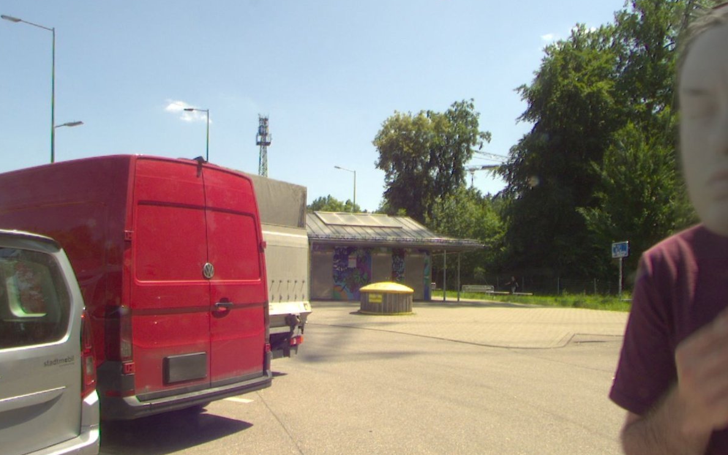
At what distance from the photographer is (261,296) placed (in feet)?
19.9

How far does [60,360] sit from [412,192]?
65093mm

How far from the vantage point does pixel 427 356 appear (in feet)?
37.9

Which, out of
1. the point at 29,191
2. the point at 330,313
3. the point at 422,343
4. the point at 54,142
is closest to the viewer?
the point at 29,191

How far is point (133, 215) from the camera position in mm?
4816

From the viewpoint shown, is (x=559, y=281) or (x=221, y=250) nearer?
(x=221, y=250)

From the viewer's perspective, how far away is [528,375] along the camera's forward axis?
9470mm

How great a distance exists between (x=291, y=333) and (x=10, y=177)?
4.49m

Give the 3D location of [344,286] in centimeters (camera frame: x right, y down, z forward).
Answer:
(-97, 277, 2945)

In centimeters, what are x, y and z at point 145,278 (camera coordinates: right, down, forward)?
(-182, 40, 484)

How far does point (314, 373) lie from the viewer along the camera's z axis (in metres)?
9.26

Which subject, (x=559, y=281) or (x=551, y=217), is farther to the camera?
(x=551, y=217)

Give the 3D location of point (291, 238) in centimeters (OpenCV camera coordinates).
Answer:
(-111, 16, 917)

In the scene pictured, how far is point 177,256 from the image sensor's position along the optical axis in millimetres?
5137

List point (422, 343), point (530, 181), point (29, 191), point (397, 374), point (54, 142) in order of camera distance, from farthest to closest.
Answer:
1. point (530, 181)
2. point (54, 142)
3. point (422, 343)
4. point (397, 374)
5. point (29, 191)

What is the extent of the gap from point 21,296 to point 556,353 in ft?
35.4

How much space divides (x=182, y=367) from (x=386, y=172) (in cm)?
6485

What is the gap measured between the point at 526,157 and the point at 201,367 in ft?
162

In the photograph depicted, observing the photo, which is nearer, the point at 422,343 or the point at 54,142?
the point at 422,343

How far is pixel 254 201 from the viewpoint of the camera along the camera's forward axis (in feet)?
20.1

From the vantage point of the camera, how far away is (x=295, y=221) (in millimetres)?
9326

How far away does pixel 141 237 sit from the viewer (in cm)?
486

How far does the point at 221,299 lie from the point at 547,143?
49.8 m
